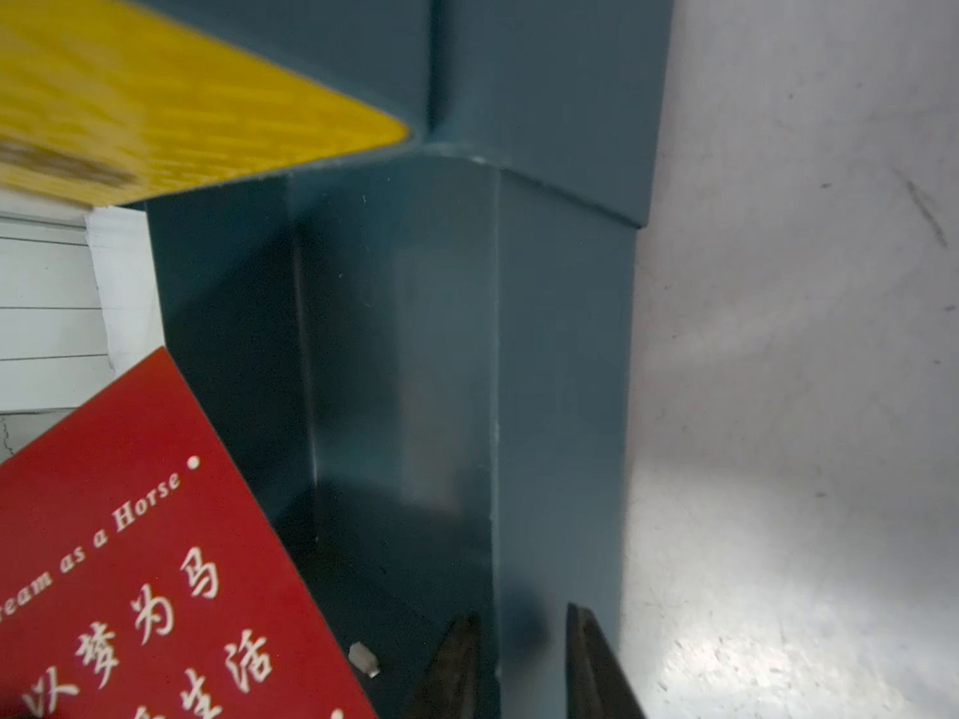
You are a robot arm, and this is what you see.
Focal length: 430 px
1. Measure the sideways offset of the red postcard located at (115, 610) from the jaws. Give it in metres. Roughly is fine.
0.11 metres to the left, roughly.
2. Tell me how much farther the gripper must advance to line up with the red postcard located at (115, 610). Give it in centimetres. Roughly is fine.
Roughly 2 centimetres.
